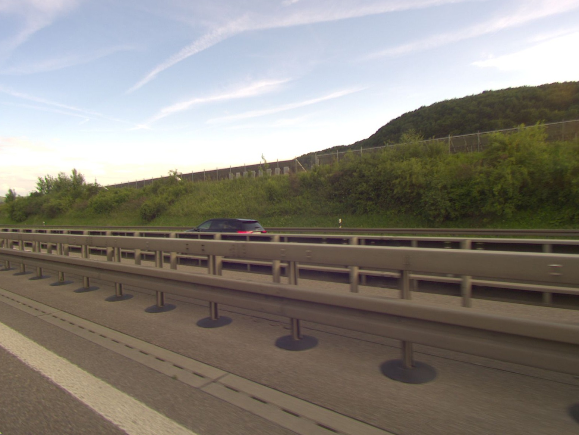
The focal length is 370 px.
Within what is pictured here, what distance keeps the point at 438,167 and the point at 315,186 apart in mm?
10373

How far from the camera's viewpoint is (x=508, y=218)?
23281mm

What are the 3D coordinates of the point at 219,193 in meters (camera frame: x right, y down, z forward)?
(-8.22, -2.72, 43.13)

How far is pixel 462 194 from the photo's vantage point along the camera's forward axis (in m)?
24.3

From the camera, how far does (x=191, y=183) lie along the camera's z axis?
1896 inches

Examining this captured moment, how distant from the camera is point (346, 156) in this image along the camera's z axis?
1518 inches

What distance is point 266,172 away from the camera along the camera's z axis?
44936mm

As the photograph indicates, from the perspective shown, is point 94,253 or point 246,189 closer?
point 94,253

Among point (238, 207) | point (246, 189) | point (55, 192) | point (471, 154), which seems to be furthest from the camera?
point (55, 192)

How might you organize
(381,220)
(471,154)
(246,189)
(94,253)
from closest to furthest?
(94,253), (381,220), (471,154), (246,189)

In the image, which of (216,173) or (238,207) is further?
(216,173)

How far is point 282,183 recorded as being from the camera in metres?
39.3

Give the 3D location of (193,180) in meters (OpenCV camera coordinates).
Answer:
(-14.17, -5.33, 53.87)

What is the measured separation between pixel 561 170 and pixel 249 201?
25456 millimetres

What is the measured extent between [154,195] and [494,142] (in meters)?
40.5

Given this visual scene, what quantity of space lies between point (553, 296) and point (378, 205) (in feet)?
82.1

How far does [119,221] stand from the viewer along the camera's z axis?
51.2 meters

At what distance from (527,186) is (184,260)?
2310 cm

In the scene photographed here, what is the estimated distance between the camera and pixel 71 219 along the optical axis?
62.2m

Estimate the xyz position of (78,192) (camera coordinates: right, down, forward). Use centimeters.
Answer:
(-4093, -464, 6892)

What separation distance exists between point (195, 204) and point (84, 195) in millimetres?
35440

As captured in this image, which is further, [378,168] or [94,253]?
[378,168]

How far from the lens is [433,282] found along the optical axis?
15.2ft
